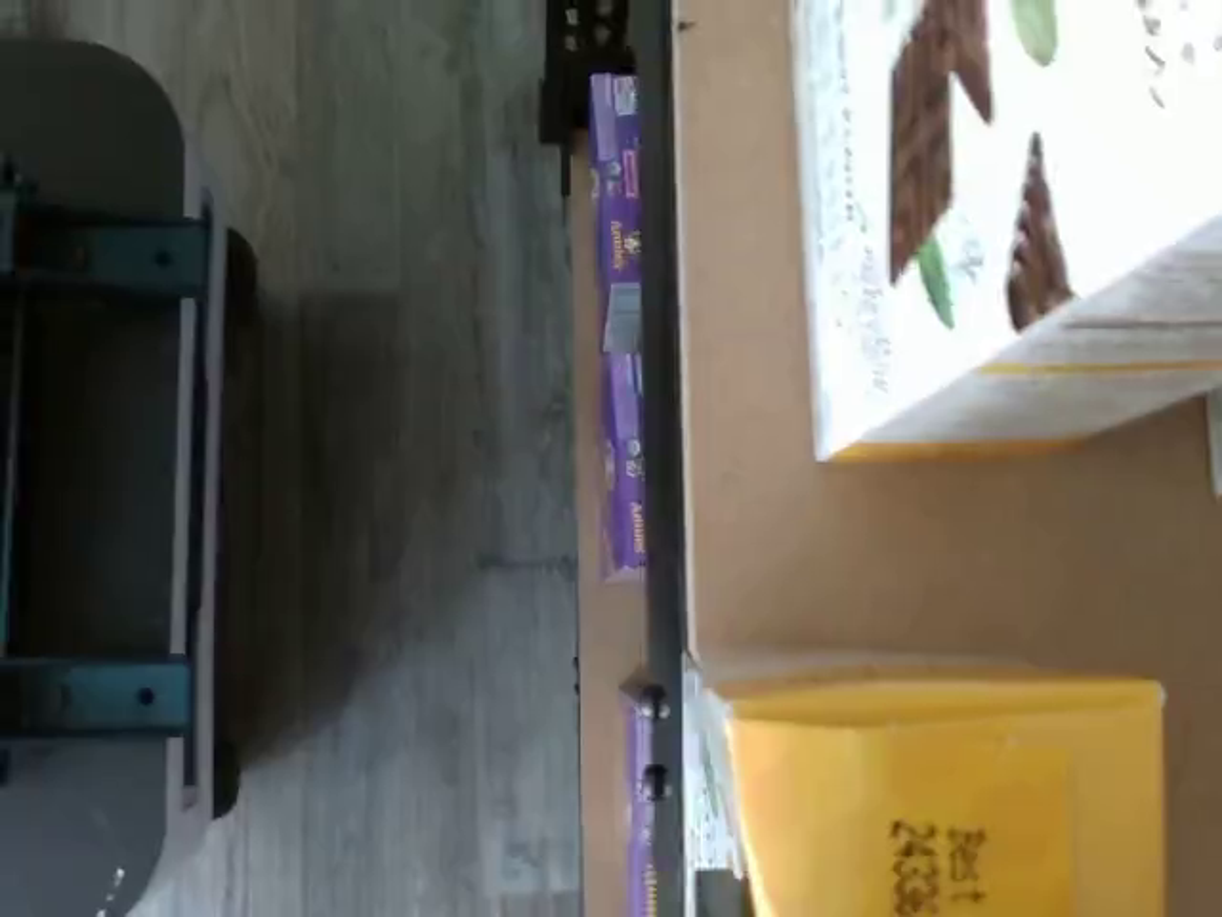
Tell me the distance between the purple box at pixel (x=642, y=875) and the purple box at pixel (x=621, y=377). about 303 millimetres
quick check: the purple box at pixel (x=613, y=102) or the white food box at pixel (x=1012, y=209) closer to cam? the white food box
